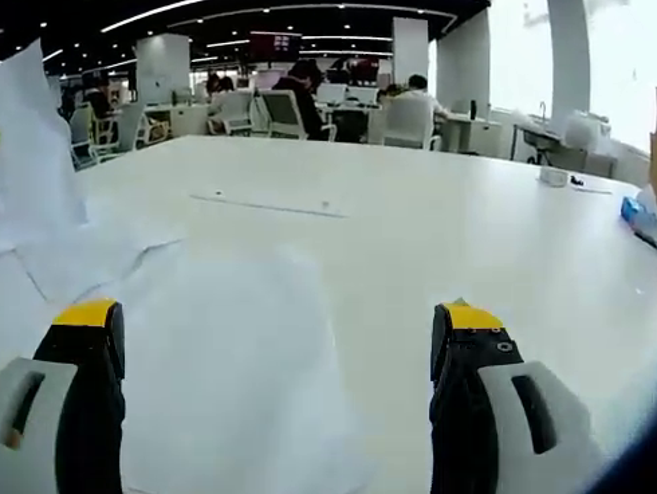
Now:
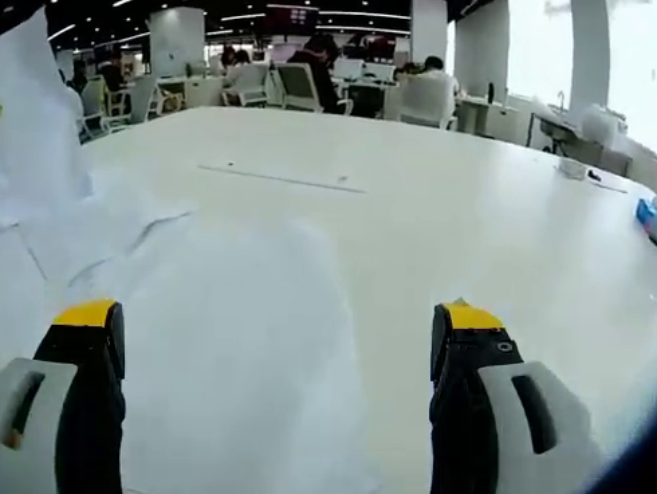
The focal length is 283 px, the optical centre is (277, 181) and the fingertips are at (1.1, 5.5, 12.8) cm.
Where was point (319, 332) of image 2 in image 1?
[305, 347]
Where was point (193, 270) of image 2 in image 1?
[185, 293]
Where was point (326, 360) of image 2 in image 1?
[312, 372]
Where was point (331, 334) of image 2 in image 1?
[317, 349]
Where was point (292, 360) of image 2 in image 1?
[280, 372]
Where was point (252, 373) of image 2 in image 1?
[243, 384]
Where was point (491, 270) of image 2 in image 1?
[474, 283]
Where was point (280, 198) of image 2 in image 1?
[267, 224]
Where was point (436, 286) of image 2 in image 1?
[420, 302]
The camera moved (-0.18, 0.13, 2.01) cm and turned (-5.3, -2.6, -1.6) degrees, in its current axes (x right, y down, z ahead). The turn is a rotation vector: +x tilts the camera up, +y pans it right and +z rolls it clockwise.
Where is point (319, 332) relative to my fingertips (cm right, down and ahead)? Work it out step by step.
Match in image 1: (305, 347)
Lens distortion: too large to triangulate
Estimated depth ≈ 18.5 cm
Right of the camera ≈ 3.1 cm
Down from the camera ≈ 11.1 cm
Offset = (right, down, depth) - fingertips = (3.1, 11.1, 18.5) - (1.1, 5.5, 12.8) = (2.0, 5.6, 5.7) cm
Would the fingertips close on that exact spot? no
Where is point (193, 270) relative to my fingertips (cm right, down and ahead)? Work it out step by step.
Match in image 1: (185, 293)
Lens distortion: too large to triangulate
Estimated depth ≈ 24.7 cm
Right of the camera ≈ -7.9 cm
Down from the camera ≈ 8.4 cm
Offset = (right, down, depth) - fingertips = (-7.9, 8.4, 24.7) - (1.1, 5.5, 12.8) = (-9.0, 2.9, 11.9) cm
Would the fingertips close on that exact spot? no
